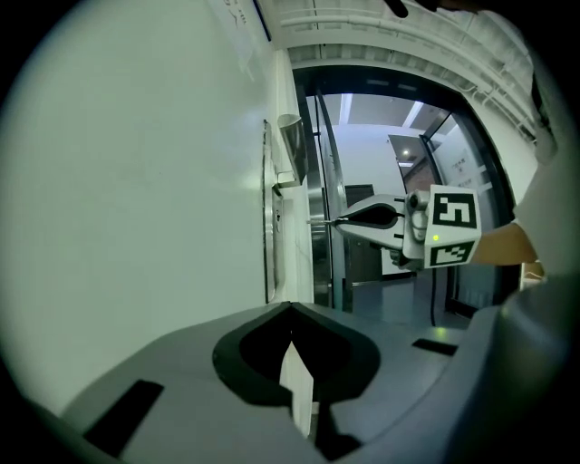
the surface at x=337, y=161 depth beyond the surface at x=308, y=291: 29.3cm.
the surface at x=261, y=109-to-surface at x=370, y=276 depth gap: 253.3cm.
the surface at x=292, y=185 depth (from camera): 23.1cm.
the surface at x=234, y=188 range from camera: 12.9cm.
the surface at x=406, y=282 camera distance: 234.5cm.
